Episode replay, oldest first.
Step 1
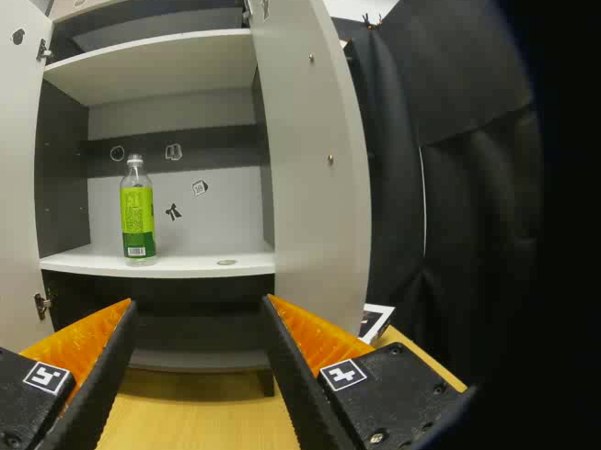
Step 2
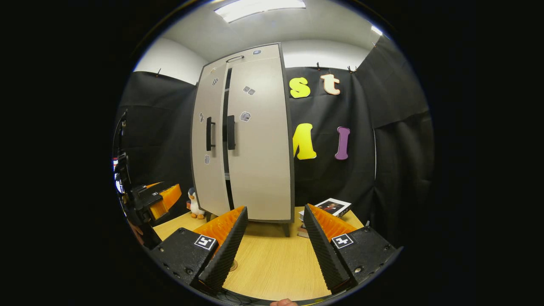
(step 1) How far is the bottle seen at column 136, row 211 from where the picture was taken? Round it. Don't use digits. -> forty-two centimetres
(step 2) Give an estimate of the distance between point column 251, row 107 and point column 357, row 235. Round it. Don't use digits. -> fifty-four centimetres
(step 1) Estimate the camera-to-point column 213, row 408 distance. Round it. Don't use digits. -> forty-four centimetres
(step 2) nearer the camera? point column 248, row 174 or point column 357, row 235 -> point column 357, row 235
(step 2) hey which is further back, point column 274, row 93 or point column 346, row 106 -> point column 346, row 106
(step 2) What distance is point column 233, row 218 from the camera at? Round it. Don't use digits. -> twelve centimetres
